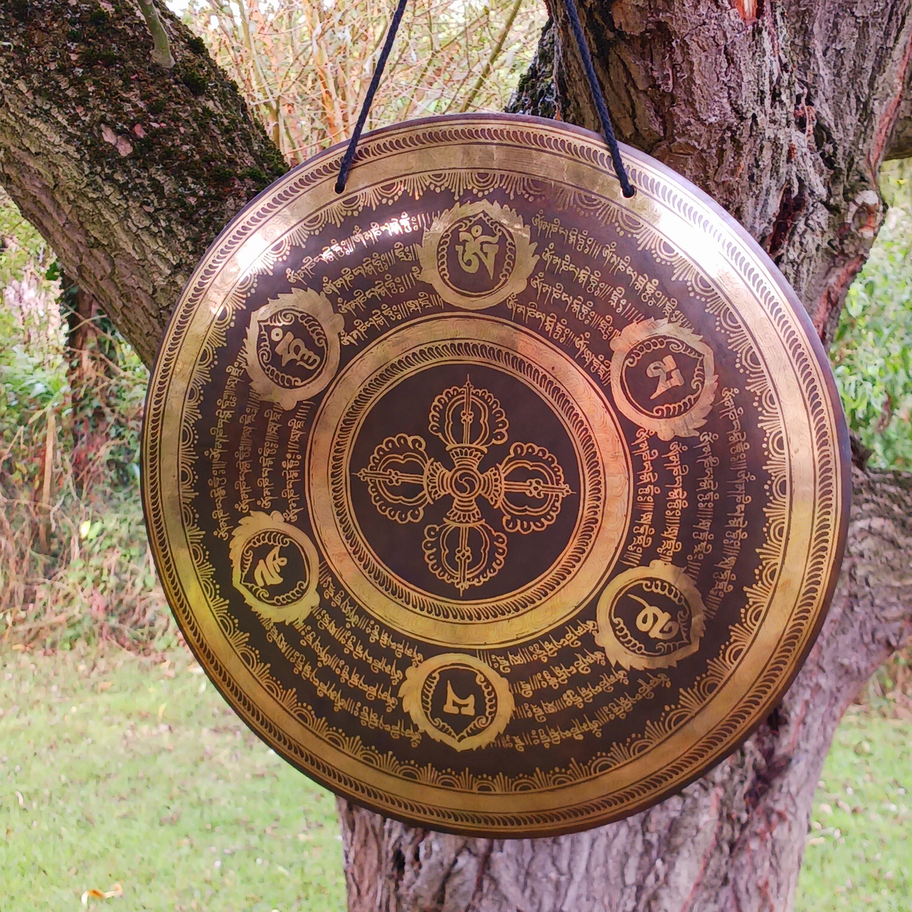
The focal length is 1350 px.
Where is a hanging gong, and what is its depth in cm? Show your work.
Location: (493, 476)
Opposite edges: (296, 169), (691, 777)
Span in pixels = √((691 - 296)² + (777 - 169)²) = 725 px
Physical span ≈ 50.0 cm
Distance = focal length × physical span / span in pixels = 1350 × 50.0 / 725 = 93.1 cm
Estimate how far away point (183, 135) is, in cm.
115.6
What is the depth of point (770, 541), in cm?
89.1
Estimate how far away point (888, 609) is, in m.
1.243
